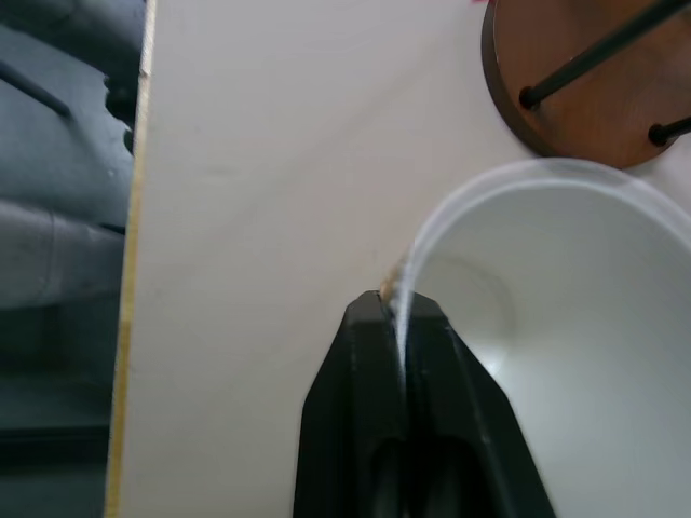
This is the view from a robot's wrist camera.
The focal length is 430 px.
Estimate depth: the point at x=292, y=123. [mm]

168 mm.

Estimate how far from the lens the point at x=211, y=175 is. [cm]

16.0 cm.

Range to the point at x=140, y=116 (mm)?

157 mm.

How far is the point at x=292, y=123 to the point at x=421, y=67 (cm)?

6.2 cm.

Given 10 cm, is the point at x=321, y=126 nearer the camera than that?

No.

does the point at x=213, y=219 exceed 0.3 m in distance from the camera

No.

